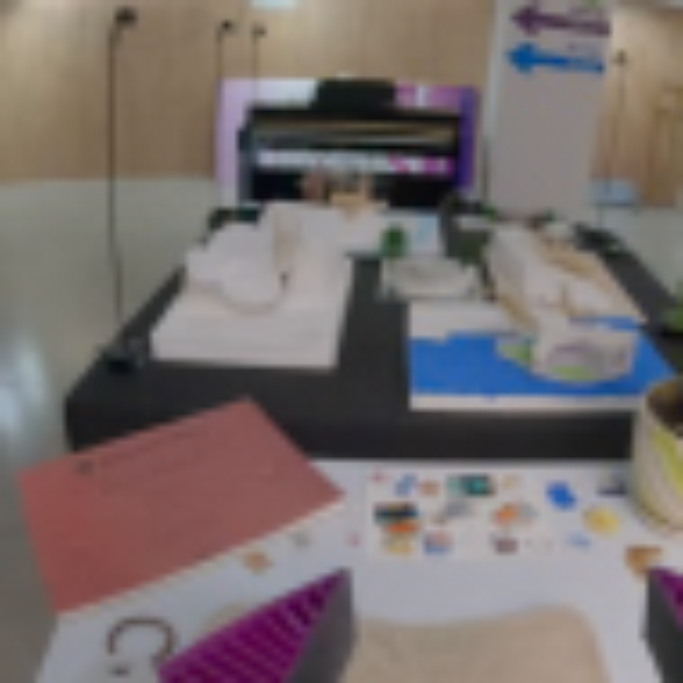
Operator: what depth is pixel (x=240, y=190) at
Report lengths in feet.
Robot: Approximately 12.9 ft.
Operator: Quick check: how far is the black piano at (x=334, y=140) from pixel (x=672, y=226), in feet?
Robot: They're about 10.3 ft apart.
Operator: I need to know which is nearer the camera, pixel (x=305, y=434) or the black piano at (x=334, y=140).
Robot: Pixel (x=305, y=434), by the look of it.
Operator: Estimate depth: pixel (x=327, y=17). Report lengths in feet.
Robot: Estimated at 16.5 ft.
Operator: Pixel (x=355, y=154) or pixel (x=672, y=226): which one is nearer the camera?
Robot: Pixel (x=355, y=154) is closer.
